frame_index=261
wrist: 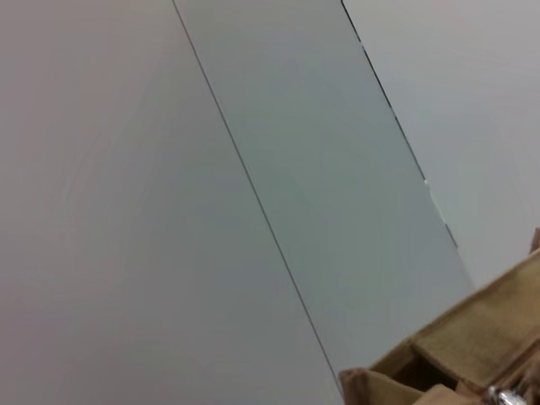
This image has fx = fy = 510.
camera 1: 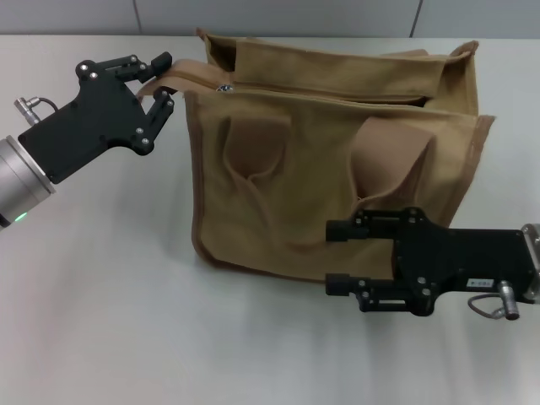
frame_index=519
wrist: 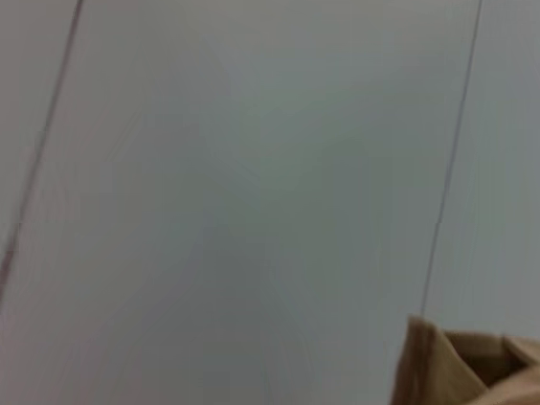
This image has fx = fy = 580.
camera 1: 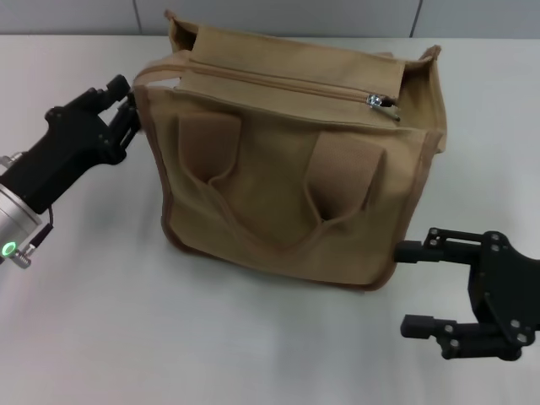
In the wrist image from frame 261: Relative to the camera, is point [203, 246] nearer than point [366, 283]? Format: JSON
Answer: {"result": true}
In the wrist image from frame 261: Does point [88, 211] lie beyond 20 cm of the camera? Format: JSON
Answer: {"result": true}
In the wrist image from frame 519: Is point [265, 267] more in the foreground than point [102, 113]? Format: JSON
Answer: {"result": false}
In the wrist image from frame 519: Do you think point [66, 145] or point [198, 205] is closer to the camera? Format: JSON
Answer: {"result": "point [66, 145]"}
